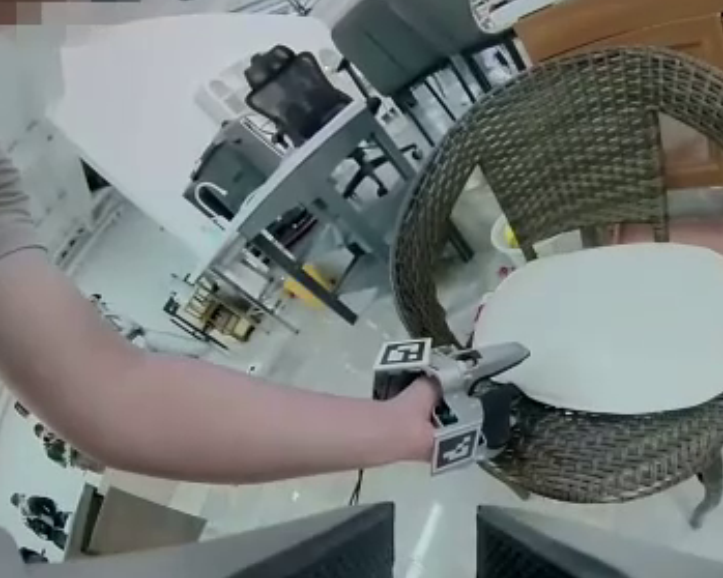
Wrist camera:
At which pixel can you see a chair, and how far away, in inches? Write 'absent' for anything that's not in the picture.
Answer: [612, 168], 14.3 in
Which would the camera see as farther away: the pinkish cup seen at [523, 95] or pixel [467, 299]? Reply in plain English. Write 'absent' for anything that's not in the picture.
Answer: absent
What's the straight distance from pixel [510, 496] over to the cushion seen at [632, 326], in inches? Reply in plain English. Write 'absent' for anything that's not in the picture.
Answer: Pixel [510, 496] and the cushion seen at [632, 326] are 21.6 in apart.
